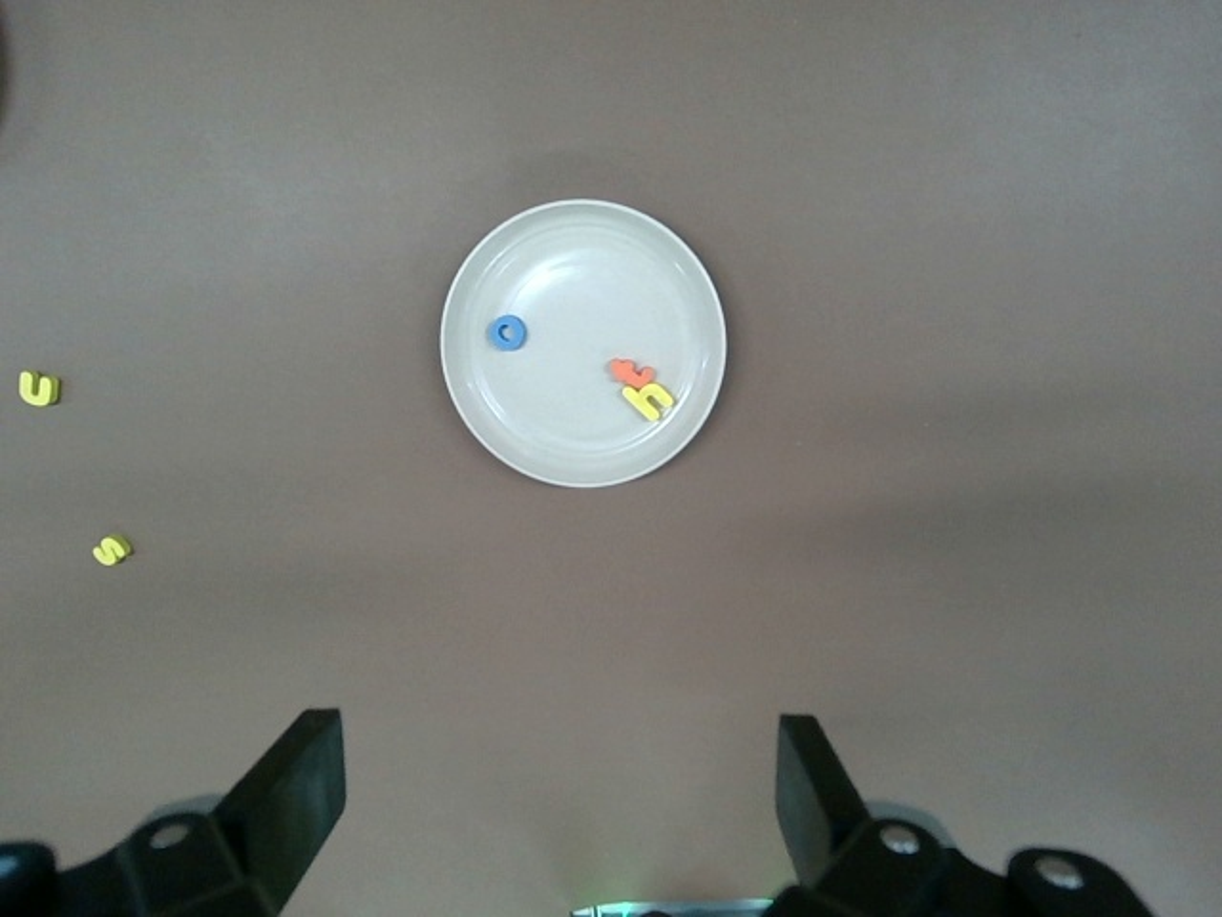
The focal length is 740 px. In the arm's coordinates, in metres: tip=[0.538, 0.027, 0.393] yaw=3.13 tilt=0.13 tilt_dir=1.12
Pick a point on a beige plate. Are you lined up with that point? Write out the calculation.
Beige plate: pixel (573, 432)
Going straight down, the gripper lands at: (625, 419)
Gap right in the image: about -0.038 m
Gap up in the image: about -0.009 m
Image right, in the arm's axes = (cos(yaw), sin(yaw)) = (cos(3.13), sin(3.13)) = (-1.000, 0.012)
Image up, in the arm's axes = (-sin(yaw), cos(yaw)) = (-0.012, -1.000)
Move = gap right * image right + gap up * image up = -0.038 * (-1.000, 0.012) + (-0.009) * (-0.012, -1.000) = (0.038, 0.009) m
Target = tip + move = (0.538, 0.027) + (0.038, 0.009) = (0.576, 0.036) m
Distance to move = sqrt(0.038^2 + 0.009^2) = 0.039 m
Lined up (within 0.02 m)? 0.039 >= 0.02, so no
